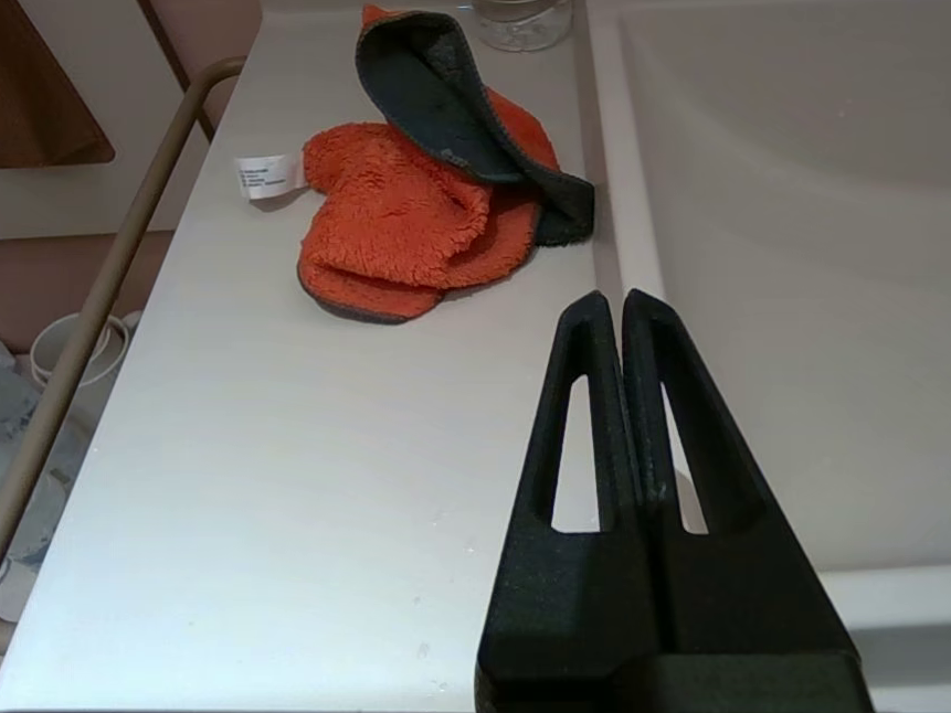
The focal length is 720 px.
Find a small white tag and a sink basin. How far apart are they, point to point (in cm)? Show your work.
Small white tag: at (268, 173), depth ≈ 37.1 cm
Sink basin: at (877, 142), depth ≈ 44.7 cm
Difference in the image plane ≈ 35.2 cm
Depth difference = 44.7 − 37.1 = 7.6 cm
Total distance = √(difference in the image plane² + depth difference²) = √(35.2² + 7.6²) = 36.0 cm
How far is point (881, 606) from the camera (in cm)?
20.6
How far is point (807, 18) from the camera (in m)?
0.407
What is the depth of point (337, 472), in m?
0.289
